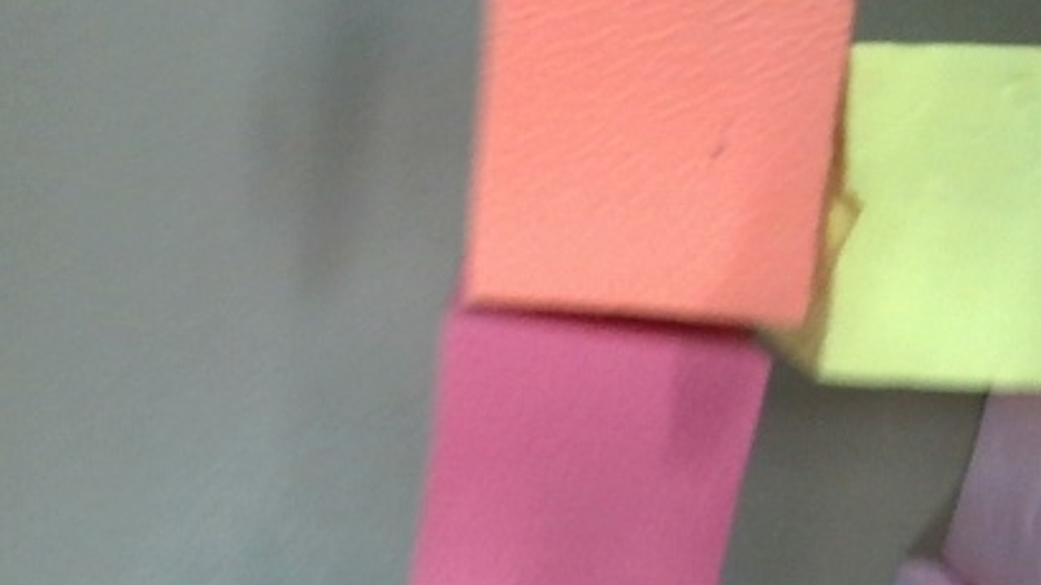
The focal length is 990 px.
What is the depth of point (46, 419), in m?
0.26
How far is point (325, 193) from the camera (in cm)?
23.5
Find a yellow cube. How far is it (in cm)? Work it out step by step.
Position in the image: (1016, 219)
Edge pixels: (980, 387), (988, 45)
Size in pixels = sqrt((988 - 980)^2 + (387 - 45)^2) = 342 px
Physical size ≈ 5.8 cm
Distance = focal length * physical size / size in pixels = 990 * 5.8 / 342 = 16.8 cm
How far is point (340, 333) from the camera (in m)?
0.24
